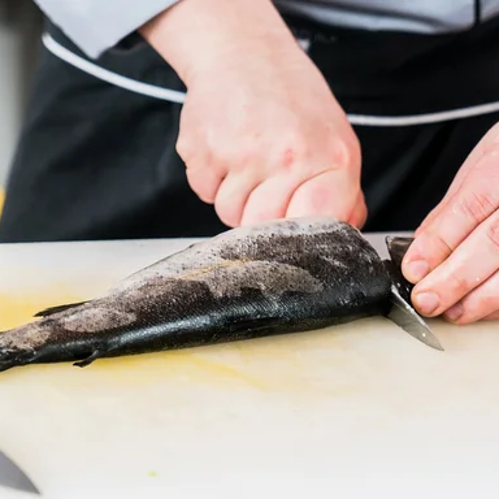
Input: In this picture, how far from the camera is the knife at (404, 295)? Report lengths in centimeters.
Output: 72.5 centimetres.
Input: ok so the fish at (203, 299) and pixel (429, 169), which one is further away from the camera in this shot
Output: Pixel (429, 169).
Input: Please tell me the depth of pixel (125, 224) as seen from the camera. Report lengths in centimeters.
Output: 95.2 centimetres.
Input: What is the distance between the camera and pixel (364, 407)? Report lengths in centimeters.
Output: 64.4 centimetres.
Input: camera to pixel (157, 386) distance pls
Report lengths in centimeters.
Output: 64.6 centimetres.
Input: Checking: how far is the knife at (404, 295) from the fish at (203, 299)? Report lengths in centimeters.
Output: 12.3 centimetres.
